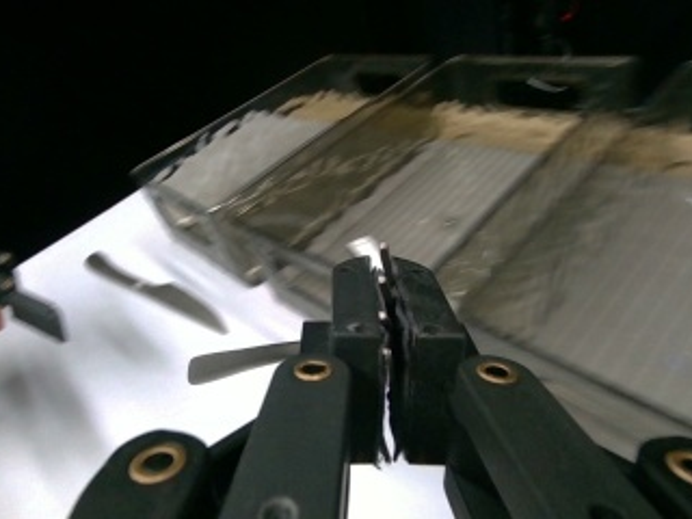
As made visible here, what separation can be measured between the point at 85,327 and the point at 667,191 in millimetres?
462

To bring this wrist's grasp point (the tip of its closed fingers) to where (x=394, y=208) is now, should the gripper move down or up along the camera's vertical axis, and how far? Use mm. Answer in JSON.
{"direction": "up", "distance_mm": 50}

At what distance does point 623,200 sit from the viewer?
29.9cm

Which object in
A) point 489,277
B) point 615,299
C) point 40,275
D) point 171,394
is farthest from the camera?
point 40,275

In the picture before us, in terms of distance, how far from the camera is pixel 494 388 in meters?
0.067

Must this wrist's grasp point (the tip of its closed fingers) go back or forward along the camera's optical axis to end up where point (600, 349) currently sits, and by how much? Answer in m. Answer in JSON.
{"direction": "forward", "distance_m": 0.141}

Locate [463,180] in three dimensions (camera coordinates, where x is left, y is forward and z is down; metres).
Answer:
(-0.100, 0.404, -0.067)

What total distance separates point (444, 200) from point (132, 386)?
27.8 cm

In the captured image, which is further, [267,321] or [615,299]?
[267,321]

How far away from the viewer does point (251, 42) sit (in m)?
0.964

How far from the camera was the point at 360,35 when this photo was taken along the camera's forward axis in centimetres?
126.6

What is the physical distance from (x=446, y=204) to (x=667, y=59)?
1315 mm

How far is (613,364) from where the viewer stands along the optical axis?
0.245 metres

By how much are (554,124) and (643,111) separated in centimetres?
11.2

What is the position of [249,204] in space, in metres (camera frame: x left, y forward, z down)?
(0.070, 0.340, -0.040)

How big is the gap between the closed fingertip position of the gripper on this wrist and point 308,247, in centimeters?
28.1

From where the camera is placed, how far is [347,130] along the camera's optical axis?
0.377 meters

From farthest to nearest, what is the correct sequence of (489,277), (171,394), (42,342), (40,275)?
(40,275)
(42,342)
(171,394)
(489,277)

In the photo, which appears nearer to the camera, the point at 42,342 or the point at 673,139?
the point at 673,139

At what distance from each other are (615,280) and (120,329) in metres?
0.363

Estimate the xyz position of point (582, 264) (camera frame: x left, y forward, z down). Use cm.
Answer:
(-14.2, 28.6, 0.3)

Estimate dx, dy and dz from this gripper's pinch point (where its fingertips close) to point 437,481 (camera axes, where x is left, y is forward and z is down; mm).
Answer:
(-39, 112, 99)

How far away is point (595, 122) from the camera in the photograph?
0.299 m

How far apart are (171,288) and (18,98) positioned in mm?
485

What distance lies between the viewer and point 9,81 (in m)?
0.644

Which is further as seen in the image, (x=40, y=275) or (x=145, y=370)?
(x=40, y=275)

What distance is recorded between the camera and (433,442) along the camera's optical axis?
3.10 inches
